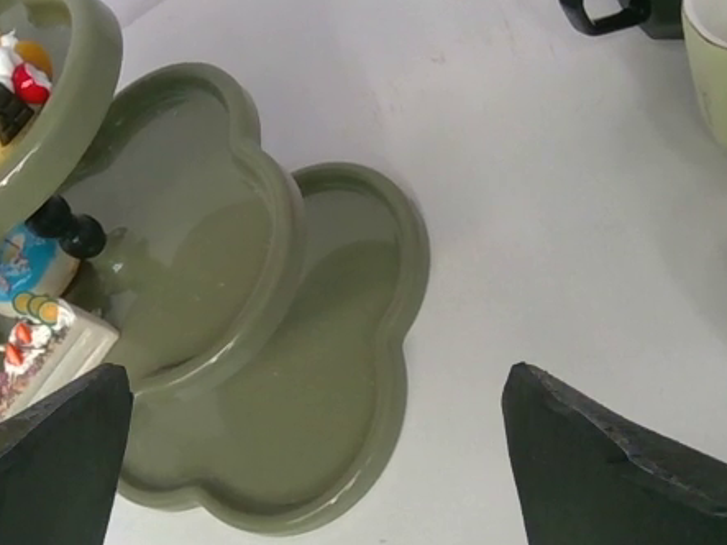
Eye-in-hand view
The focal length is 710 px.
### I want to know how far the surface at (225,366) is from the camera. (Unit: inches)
Estimated at 12.3 in.

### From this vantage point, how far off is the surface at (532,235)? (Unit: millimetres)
It's 423 mm away.

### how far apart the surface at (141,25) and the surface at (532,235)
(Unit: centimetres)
Roughly 48.5 cm in a straight line.

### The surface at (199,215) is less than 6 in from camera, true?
Nope

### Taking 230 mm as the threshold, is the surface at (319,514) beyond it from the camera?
Yep

